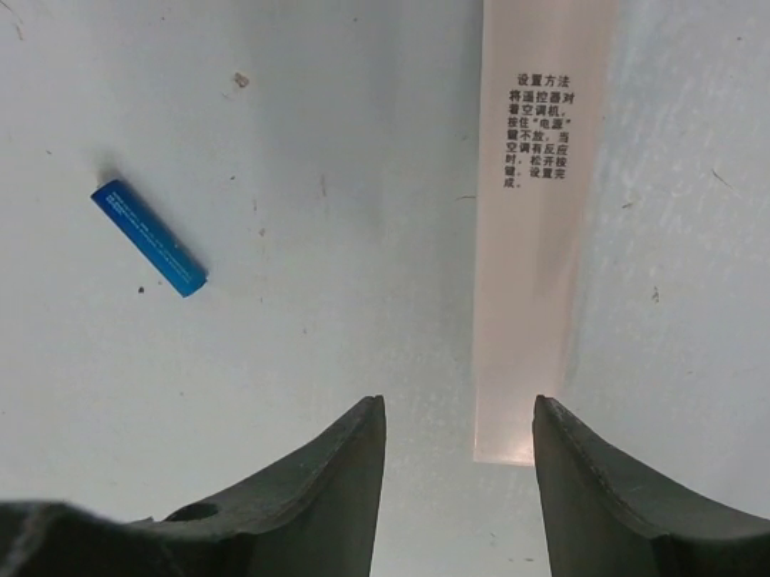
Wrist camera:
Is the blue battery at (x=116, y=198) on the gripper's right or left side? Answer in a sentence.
With the gripper as reference, the blue battery at (x=116, y=198) sits to the left.

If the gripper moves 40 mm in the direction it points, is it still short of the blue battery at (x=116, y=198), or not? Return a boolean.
true

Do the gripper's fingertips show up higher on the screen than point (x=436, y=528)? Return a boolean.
True.

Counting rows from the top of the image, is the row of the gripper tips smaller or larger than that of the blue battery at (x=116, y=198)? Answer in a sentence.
The row number is larger for the gripper tips.

